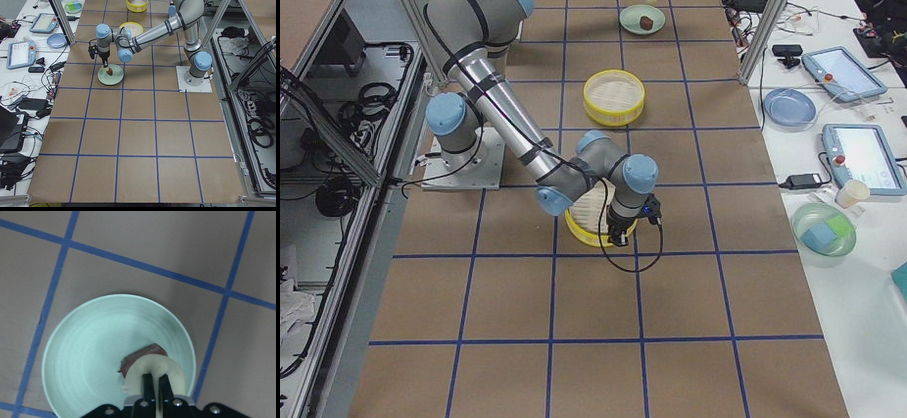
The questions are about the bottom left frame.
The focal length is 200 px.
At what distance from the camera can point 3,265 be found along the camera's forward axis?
0.877ft

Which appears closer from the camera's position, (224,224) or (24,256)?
(24,256)

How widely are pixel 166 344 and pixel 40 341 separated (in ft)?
0.577

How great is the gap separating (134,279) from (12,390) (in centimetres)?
22.9

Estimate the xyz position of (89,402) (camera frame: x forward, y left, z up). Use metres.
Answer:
(0.278, 0.071, -0.123)

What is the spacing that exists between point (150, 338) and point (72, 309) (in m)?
0.117

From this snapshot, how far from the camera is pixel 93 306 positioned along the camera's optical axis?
0.850 ft

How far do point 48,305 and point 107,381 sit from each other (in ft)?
0.437

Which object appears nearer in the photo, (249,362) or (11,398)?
(11,398)

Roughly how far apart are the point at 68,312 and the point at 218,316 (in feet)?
0.708

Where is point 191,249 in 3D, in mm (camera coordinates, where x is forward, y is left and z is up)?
(288, -75, 94)

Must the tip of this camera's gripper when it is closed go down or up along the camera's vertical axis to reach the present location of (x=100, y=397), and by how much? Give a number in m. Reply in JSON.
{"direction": "down", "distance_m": 0.059}

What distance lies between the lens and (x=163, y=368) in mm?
171

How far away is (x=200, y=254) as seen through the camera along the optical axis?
28.9cm

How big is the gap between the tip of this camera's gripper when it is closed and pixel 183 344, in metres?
0.123

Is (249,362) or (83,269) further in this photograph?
(249,362)

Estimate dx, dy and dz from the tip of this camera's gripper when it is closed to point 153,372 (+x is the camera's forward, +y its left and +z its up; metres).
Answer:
(0.004, 0.000, 0.010)

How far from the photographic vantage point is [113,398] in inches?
11.10

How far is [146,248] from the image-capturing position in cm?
28.2

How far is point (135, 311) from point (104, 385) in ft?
0.371

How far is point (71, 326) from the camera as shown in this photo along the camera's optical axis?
26.4 centimetres

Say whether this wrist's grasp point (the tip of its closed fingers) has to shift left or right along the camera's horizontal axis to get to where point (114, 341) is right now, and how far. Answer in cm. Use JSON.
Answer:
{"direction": "left", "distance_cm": 4.7}

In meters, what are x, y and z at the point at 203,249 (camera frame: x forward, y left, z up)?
(0.289, -0.092, 0.094)

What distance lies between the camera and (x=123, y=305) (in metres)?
0.270

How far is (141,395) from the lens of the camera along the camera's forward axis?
128 mm
